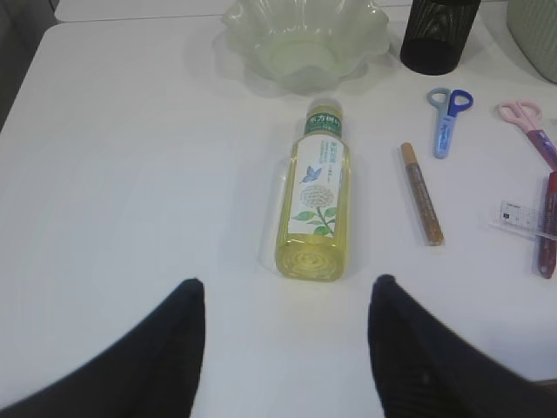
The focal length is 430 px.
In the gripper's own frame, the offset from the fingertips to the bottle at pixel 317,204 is 1.1 inches right, 2.6 inches down and 9.2 inches forward.
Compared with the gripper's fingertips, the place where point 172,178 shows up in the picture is higher.
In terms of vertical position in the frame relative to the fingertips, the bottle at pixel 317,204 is further up.
